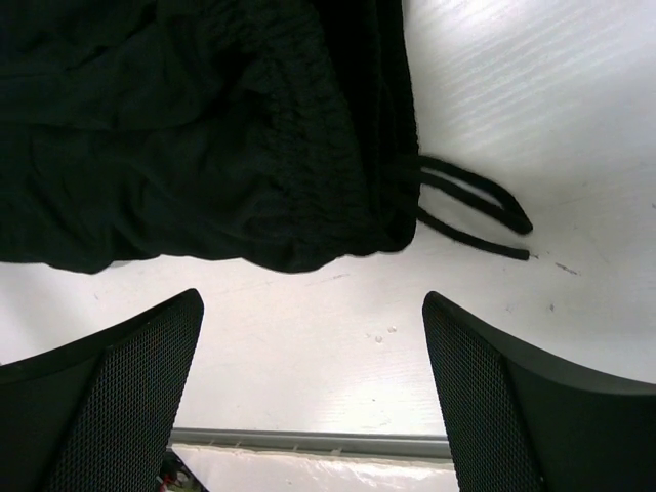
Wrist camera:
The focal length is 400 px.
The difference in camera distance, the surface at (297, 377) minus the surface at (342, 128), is 0.191m.
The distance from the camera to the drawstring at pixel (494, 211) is 0.203m.
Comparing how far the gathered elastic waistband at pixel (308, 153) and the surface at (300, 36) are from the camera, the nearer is the surface at (300, 36).
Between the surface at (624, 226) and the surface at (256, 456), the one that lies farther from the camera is the surface at (256, 456).
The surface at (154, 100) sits 0.242m from the camera.
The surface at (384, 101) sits 0.184m from the camera.
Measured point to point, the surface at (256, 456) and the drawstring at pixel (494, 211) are 0.388m apart.
